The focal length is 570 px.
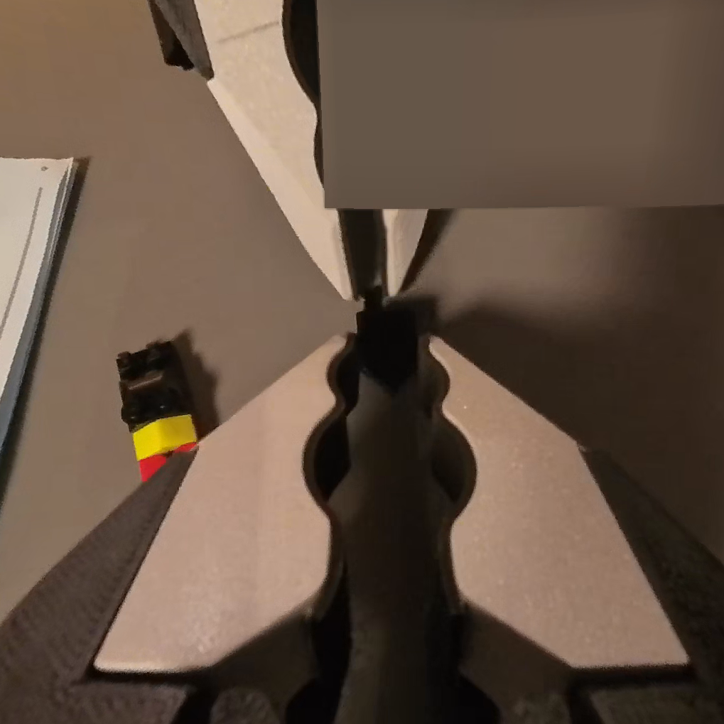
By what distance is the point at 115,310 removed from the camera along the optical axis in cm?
18.1

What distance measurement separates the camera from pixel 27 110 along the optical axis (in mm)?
210

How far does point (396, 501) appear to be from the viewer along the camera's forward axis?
153 millimetres

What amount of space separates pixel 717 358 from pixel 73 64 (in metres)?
0.236

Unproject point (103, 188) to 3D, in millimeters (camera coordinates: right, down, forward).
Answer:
(-83, -55, 197)

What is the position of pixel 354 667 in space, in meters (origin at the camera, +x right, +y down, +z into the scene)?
(-0.002, 0.077, 0.139)

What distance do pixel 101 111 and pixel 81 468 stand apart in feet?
0.405

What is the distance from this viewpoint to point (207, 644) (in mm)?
65

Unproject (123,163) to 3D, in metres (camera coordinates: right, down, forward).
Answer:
(-0.078, -0.064, 0.200)

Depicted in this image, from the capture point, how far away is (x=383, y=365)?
0.151 meters

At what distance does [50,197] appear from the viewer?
0.190m

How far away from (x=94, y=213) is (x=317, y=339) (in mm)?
86

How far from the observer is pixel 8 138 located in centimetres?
20.6

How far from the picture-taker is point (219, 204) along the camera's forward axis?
192 millimetres

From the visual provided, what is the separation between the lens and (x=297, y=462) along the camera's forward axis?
0.304ft
